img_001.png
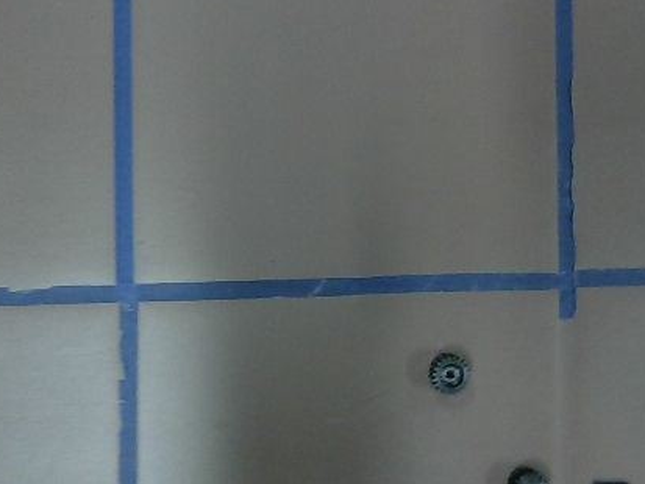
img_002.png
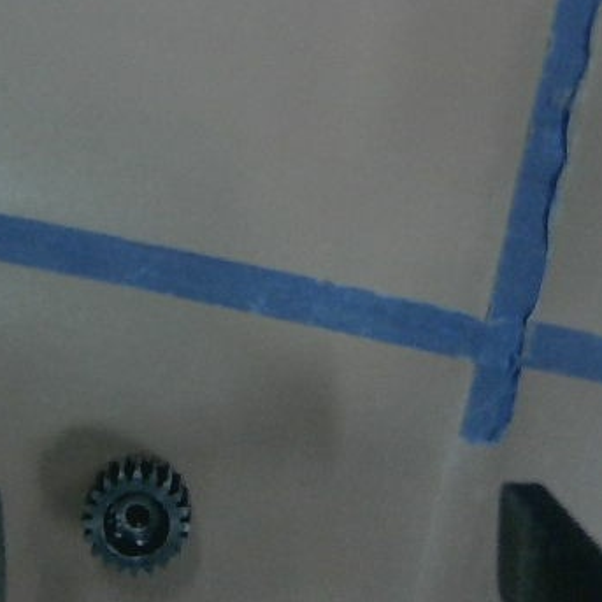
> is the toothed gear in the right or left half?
left
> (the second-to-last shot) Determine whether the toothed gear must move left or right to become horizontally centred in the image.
left
